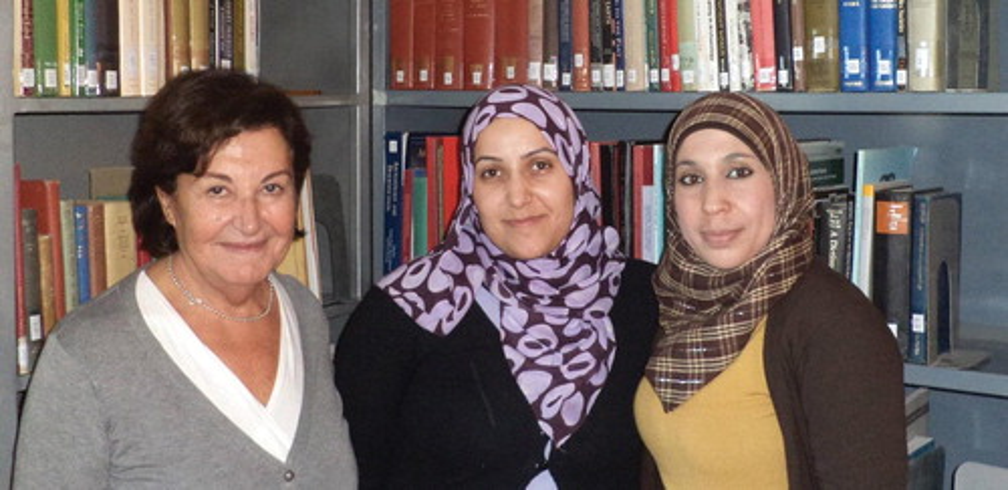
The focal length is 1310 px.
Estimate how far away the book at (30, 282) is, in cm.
233.8
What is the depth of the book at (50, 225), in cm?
239.5
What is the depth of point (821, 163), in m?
2.602
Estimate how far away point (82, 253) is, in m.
2.461
